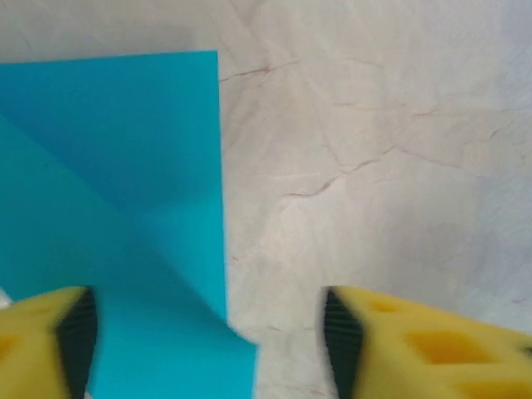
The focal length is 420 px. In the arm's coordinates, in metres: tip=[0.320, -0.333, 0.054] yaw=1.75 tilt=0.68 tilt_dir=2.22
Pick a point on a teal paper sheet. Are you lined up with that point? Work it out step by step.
Teal paper sheet: at (30, 217)
Where the gripper would land if lowered straight down: (145, 262)
Gap right in the picture ≈ -0.029 m
Gap up in the picture ≈ 0.018 m
Picture right, in the arm's axes = (cos(yaw), sin(yaw)) = (cos(1.75), sin(1.75)) = (-0.178, 0.984)
Picture up, in the arm's axes = (-sin(yaw), cos(yaw)) = (-0.984, -0.178)
Move = gap right · picture right + gap up · picture up = -0.029 · (-0.178, 0.984) + 0.018 · (-0.984, -0.178) = (-0.013, -0.032) m
New position = tip + move = (0.320, -0.333) + (-0.013, -0.032) = (0.307, -0.365) m
Distance to move = √((-0.013)² + (-0.032)²) = 0.035 m
Lined up (within 0.02 m)? 0.035 ≥ 0.02, so no
